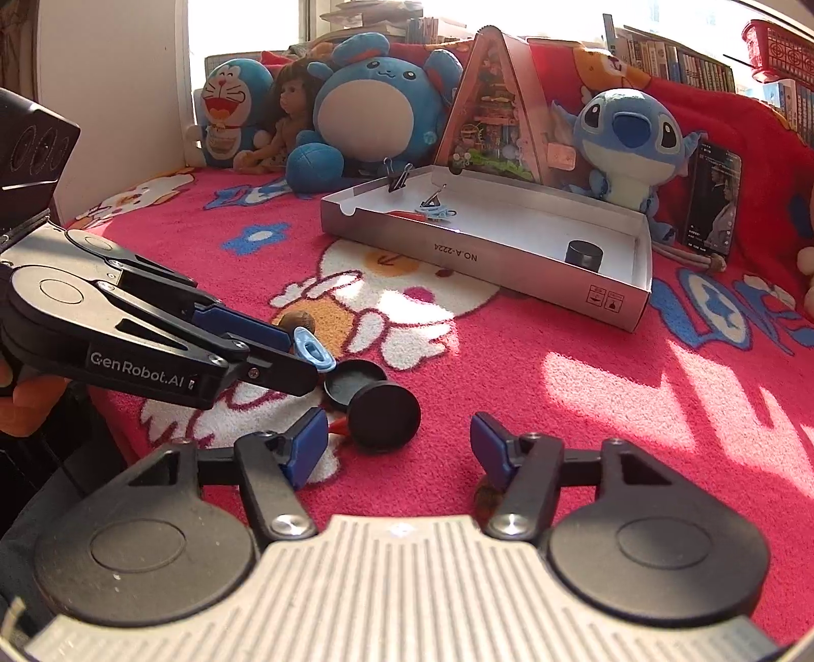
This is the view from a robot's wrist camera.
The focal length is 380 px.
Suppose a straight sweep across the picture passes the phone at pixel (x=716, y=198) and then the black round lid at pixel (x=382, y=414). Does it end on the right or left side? left
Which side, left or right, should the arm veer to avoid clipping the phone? left
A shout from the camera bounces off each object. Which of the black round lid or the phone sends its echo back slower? the phone
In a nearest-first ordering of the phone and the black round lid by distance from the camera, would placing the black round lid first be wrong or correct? correct
